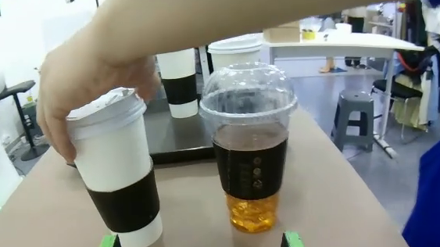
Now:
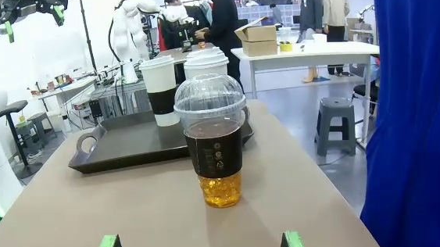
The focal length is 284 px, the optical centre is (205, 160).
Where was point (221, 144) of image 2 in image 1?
[262, 158]
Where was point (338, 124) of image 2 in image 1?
[356, 119]
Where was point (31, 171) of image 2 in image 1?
[37, 153]
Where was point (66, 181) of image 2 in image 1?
[64, 181]
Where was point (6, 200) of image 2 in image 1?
[1, 193]
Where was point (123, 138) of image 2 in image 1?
hidden
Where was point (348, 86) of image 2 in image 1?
[365, 79]
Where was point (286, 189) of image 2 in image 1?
[329, 211]
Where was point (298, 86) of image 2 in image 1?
[314, 76]
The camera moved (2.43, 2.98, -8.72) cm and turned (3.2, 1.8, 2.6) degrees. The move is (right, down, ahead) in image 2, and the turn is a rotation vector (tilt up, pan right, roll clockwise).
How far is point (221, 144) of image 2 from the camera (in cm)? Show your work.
Match in image 1: (262, 158)
Lens distortion: small
Without the rotation = (262, 158) rotated by (-3.2, -1.8, -2.6) degrees = (253, 171)
Disparity in x = 253 - 221 = 32 px
Pixels from centre = 253 - 205 = 48 px
Depth = (focal length * move right - pixels from centre * move ahead) / disparity = (284 * 2.43 - 48 * (-8.72)) / 32 = (690.12 - (-418.56)) / 32 = 1108.68 / 32 = 34.6 cm
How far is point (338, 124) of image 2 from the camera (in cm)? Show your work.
Match in image 1: (356, 119)
Lens distortion: too large to triangulate
Estimated depth ~ 229.3 cm
